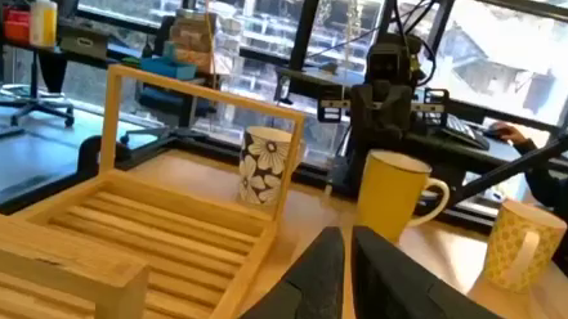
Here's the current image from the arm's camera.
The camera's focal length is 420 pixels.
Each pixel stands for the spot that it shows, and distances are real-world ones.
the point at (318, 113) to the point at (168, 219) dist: 25.9 cm
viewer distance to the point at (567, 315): 52.3 cm
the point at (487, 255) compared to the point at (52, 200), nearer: The point at (52, 200)
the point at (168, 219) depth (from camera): 52.7 cm
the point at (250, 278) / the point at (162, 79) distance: 26.9 cm
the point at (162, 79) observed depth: 52.4 cm
